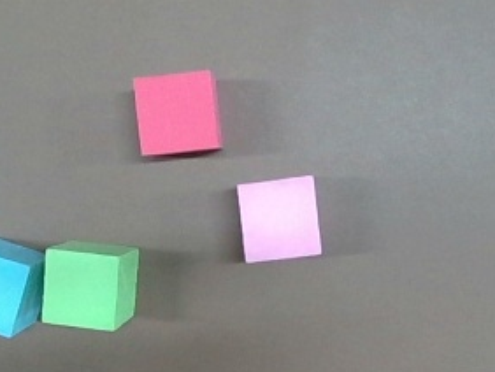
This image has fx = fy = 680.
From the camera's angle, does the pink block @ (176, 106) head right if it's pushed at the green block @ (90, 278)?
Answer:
no
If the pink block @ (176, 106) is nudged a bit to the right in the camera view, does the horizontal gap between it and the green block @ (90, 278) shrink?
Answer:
no
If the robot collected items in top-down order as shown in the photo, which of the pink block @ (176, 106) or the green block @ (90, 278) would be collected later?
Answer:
the green block
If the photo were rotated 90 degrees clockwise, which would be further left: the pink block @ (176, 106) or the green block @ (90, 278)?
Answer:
the green block
